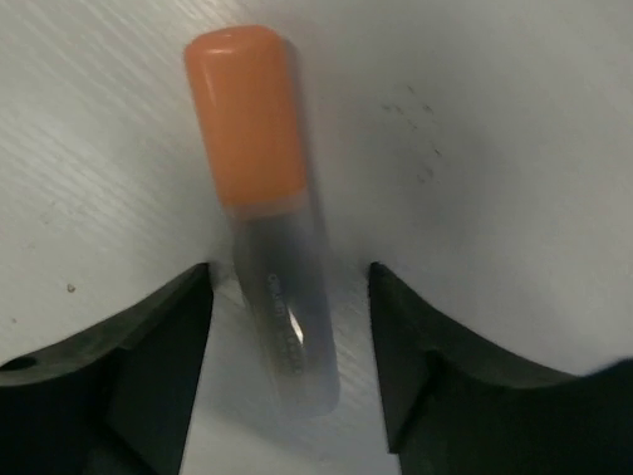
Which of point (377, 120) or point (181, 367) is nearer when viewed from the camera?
point (181, 367)

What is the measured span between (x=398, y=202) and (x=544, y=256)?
0.165 feet

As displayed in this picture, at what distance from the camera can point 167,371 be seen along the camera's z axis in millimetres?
100

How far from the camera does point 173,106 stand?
12.8 cm

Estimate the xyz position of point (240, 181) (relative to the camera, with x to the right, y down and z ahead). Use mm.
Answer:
(-19, -14, 122)

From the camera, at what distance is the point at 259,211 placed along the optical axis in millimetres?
125

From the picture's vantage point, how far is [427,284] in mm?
155

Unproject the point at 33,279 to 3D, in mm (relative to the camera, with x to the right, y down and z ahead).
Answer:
(-85, 13, 146)

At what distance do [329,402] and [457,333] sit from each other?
80 millimetres

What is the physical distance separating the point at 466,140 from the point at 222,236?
7.5 cm

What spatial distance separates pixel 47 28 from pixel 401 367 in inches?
4.54

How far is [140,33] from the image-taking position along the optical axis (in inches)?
4.73

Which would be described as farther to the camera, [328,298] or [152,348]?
[328,298]

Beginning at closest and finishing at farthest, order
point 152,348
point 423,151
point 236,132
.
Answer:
point 152,348, point 236,132, point 423,151

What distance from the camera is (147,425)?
0.291 ft

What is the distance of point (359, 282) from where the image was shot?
0.502ft

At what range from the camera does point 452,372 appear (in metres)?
0.072

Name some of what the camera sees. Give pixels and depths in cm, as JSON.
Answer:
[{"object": "orange-capped stick", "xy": [268, 243], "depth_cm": 13.0}]
